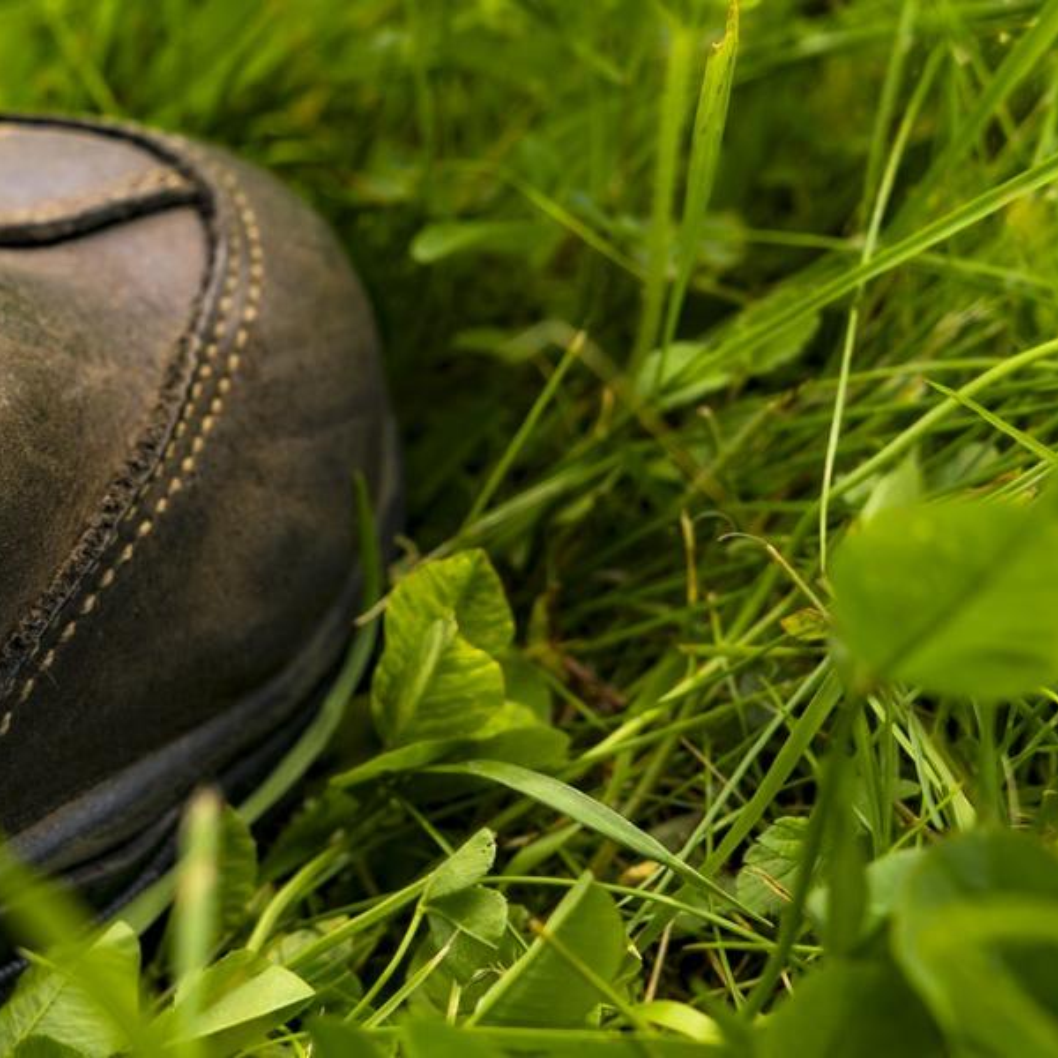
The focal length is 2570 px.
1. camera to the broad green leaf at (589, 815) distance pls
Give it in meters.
0.260 metres
